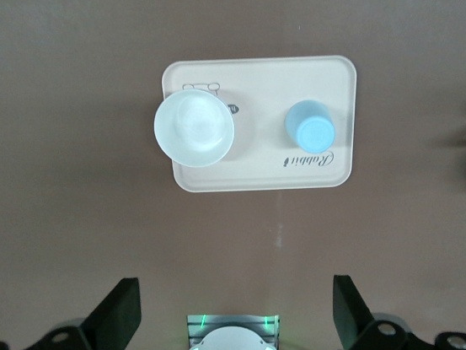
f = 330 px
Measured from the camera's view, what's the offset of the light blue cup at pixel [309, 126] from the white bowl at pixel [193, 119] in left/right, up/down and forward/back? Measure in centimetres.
right 17.5, down 1.8, back 6.9
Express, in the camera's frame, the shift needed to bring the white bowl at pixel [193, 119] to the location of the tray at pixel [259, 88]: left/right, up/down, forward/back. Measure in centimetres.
right 10.5, up 5.0, forward 0.1
